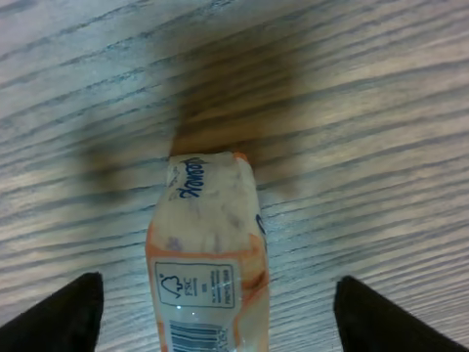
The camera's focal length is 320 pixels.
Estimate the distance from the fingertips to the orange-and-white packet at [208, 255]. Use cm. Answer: 2.9
